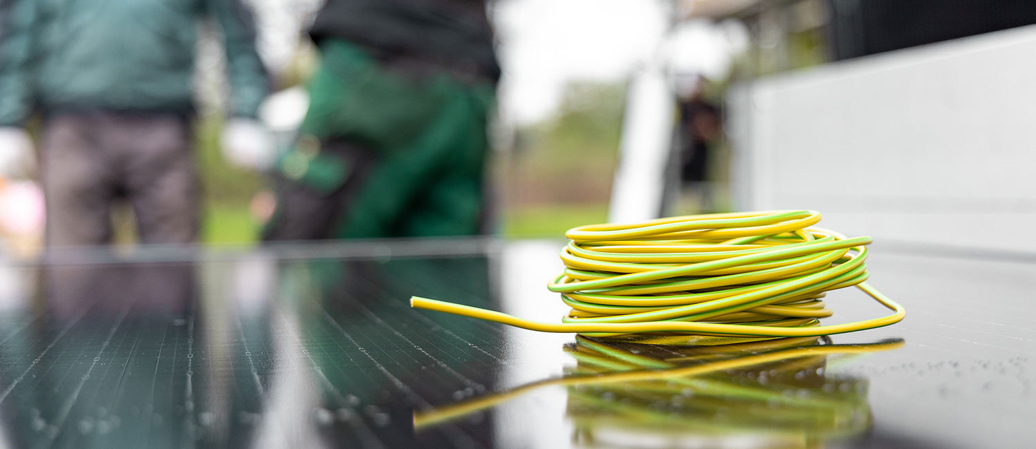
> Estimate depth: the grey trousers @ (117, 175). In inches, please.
About 125.1 inches
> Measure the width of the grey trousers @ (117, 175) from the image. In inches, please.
About 17.6 inches
